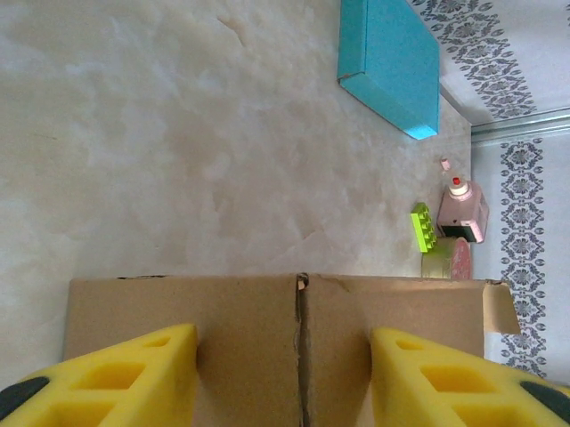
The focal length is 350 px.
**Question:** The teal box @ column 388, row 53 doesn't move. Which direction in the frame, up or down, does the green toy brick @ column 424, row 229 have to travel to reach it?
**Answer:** Up.

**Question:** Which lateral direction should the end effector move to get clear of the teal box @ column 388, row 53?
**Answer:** Left.

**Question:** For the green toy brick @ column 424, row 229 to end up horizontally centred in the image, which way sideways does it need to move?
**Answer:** Left.

